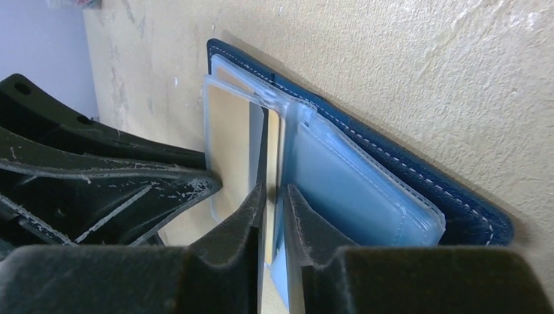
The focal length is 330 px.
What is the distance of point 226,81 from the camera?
6.21 inches

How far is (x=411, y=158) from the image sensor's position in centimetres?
9.8

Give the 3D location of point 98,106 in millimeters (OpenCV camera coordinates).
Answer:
(-325, -92, 592)

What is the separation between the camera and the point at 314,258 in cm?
6.7

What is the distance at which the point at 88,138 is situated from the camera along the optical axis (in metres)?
0.17

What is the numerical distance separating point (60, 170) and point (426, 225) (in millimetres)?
153

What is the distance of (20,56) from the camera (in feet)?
1.79

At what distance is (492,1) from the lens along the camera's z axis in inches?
2.96

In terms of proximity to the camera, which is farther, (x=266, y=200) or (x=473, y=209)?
(x=266, y=200)

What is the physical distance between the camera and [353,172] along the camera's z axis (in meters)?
0.11

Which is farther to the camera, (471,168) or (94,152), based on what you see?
(94,152)

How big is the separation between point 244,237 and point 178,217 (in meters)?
0.26

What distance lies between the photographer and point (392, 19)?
0.316 feet

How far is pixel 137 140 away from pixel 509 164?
173 millimetres

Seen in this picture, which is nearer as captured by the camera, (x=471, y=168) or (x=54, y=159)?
(x=471, y=168)

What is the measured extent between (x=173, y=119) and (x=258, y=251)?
19.7 centimetres

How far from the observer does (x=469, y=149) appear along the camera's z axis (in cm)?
8.6

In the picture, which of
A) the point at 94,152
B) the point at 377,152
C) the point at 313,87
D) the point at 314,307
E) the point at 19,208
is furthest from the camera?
the point at 94,152

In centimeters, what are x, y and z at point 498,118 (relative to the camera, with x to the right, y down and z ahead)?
(5.5, -1.0, 7.9)

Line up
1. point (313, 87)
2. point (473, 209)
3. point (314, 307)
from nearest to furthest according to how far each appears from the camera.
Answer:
point (314, 307) < point (473, 209) < point (313, 87)

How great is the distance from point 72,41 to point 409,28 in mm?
653

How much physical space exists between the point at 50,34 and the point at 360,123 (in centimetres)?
64.0

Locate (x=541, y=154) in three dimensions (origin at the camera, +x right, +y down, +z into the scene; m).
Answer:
(0.061, -0.001, 0.074)
